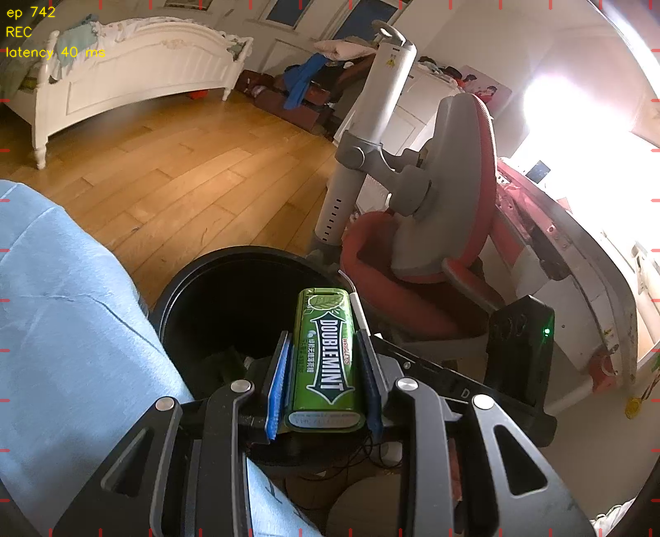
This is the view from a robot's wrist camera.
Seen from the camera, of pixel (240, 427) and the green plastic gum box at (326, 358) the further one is the green plastic gum box at (326, 358).
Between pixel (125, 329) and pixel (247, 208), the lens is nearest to pixel (125, 329).
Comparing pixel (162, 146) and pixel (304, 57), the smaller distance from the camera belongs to pixel (162, 146).
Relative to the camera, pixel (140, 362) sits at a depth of 4 inches.
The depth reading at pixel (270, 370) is 3 inches.
